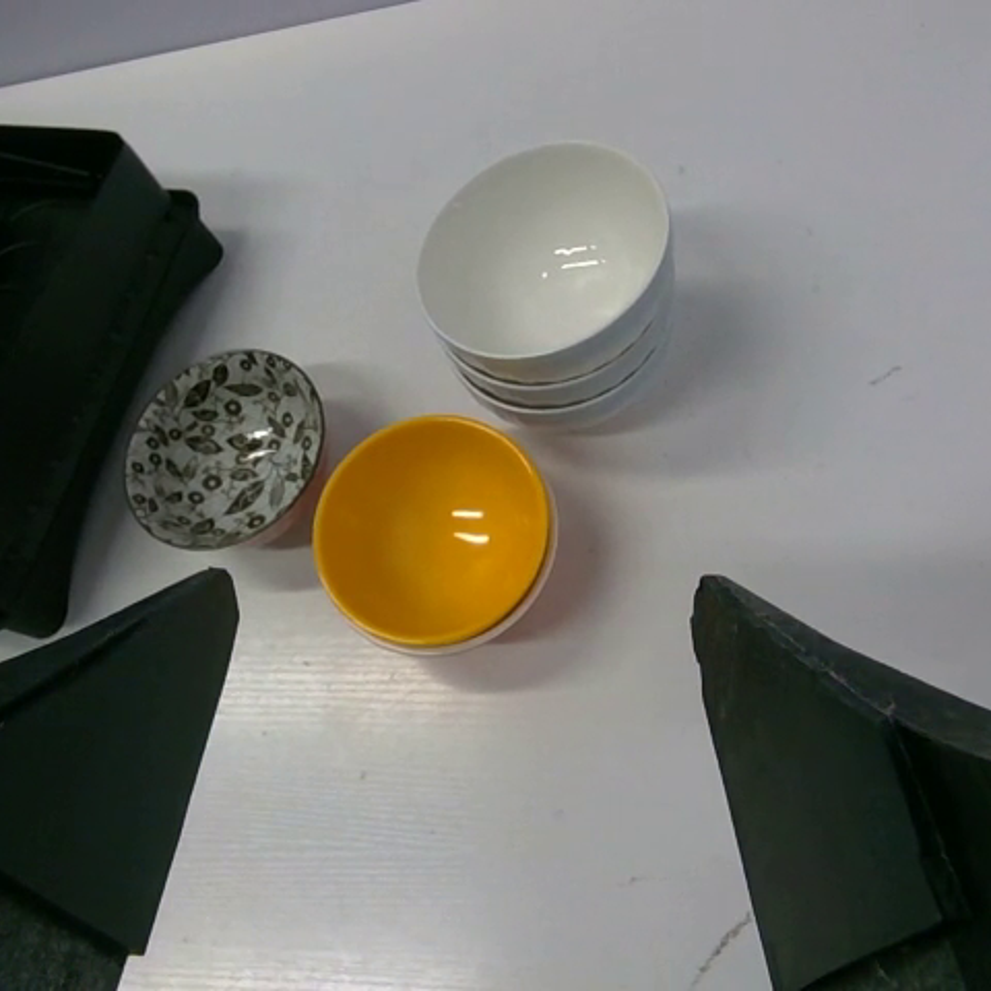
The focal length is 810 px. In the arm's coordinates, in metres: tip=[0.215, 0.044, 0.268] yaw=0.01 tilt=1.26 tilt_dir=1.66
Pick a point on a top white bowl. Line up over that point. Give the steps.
Top white bowl: pixel (541, 259)
Where the gripper would land: (605, 730)
Error right in the picture ≈ -0.013 m
Error up in the picture ≈ 0.218 m
Picture right, in the arm's axes = (cos(yaw), sin(yaw)) = (cos(0.01), sin(0.01)) = (1.000, 0.010)
Picture up, in the arm's axes = (-sin(yaw), cos(yaw)) = (-0.010, 1.000)
Move = error right × picture right + error up × picture up = -0.013 × (1.000, 0.010) + 0.218 × (-0.010, 1.000) = (-0.015, 0.218) m
Target = tip + move = (0.215, 0.044) + (-0.015, 0.218) = (0.200, 0.262) m
Distance to move = √((-0.015)² + 0.218²) = 0.219 m
Already lined up (within 0.02 m)? 0.219 ≥ 0.02, so no
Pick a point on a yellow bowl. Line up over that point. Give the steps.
Yellow bowl: pixel (432, 517)
Where the gripper would land: (605, 730)
Error right in the picture ≈ -0.079 m
Error up in the picture ≈ 0.103 m
Picture right, in the arm's axes = (cos(yaw), sin(yaw)) = (cos(0.01), sin(0.01)) = (1.000, 0.010)
Picture up, in the arm's axes = (-sin(yaw), cos(yaw)) = (-0.010, 1.000)
Move = error right × picture right + error up × picture up = -0.079 × (1.000, 0.010) + 0.103 × (-0.010, 1.000) = (-0.080, 0.102) m
Target = tip + move = (0.215, 0.044) + (-0.080, 0.102) = (0.135, 0.146) m
Distance to move = √((-0.080)² + 0.102²) = 0.130 m
Already lined up (within 0.02 m)? 0.130 ≥ 0.02, so no
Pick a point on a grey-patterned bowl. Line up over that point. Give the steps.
Grey-patterned bowl: pixel (226, 453)
Where the gripper would land: (605, 730)
Error right in the picture ≈ -0.212 m
Error up in the picture ≈ 0.159 m
Picture right, in the arm's axes = (cos(yaw), sin(yaw)) = (cos(0.01), sin(0.01)) = (1.000, 0.010)
Picture up, in the arm's axes = (-sin(yaw), cos(yaw)) = (-0.010, 1.000)
Move = error right × picture right + error up × picture up = -0.212 × (1.000, 0.010) + 0.159 × (-0.010, 1.000) = (-0.214, 0.157) m
Target = tip + move = (0.215, 0.044) + (-0.214, 0.157) = (0.001, 0.201) m
Distance to move = √((-0.214)² + 0.157²) = 0.265 m
Already lined up (within 0.02 m)? 0.265 ≥ 0.02, so no
